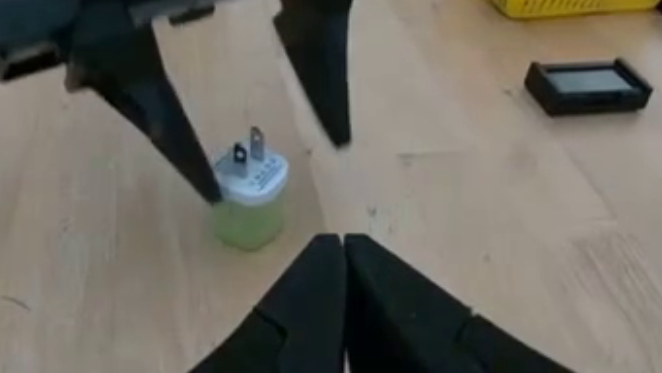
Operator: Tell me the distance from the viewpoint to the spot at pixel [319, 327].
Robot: Approx. 7 centimetres.
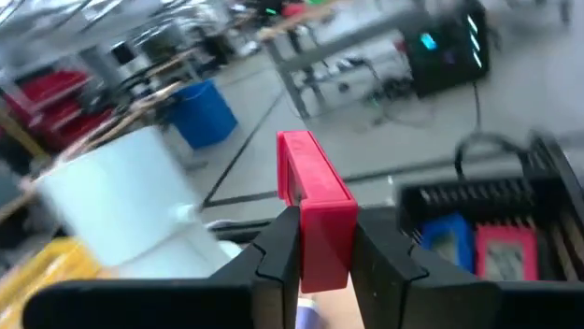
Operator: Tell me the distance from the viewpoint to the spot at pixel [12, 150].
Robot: Approx. 245 centimetres.
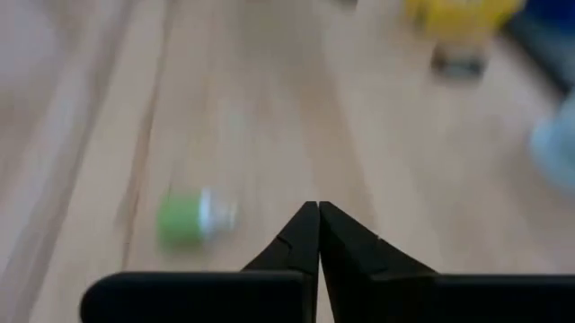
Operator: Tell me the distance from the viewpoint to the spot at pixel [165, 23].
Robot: Approx. 37 centimetres.
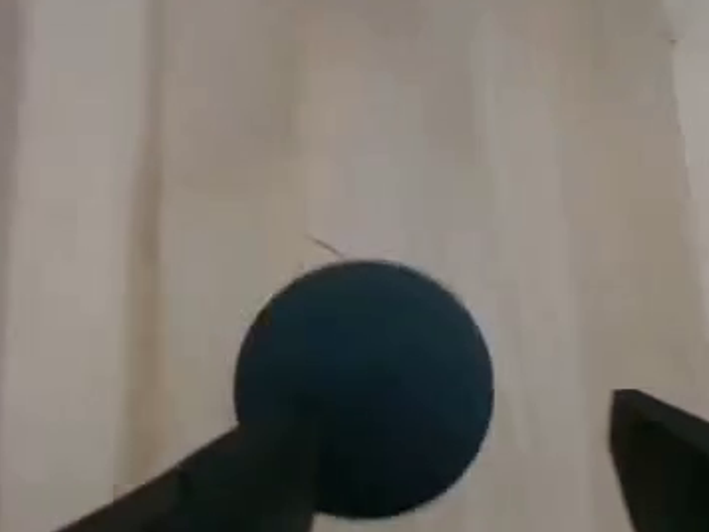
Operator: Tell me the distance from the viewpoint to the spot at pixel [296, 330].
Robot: Approx. 12 centimetres.
